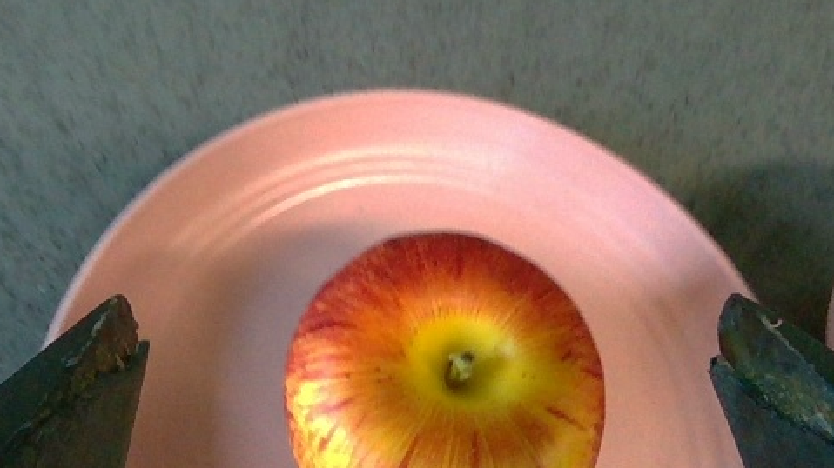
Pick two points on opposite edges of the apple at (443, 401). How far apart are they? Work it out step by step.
Real size ≈ 6.4 cm
Opposite edges: (286, 401), (603, 401)
Size in the image = 603 - 286 = 317 px
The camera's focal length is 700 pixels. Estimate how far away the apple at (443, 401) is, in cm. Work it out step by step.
Distance from the camera = focal length * real size / size in the image = 700 * 6.4 / 317 = 14.1 cm
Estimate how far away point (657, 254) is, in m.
0.21
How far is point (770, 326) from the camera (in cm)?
9.0
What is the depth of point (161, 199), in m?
0.20
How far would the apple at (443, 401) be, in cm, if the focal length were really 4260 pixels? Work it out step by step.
Distance from the camera = focal length * real size / size in the image = 4260 * 6.4 / 317 = 86.0 cm
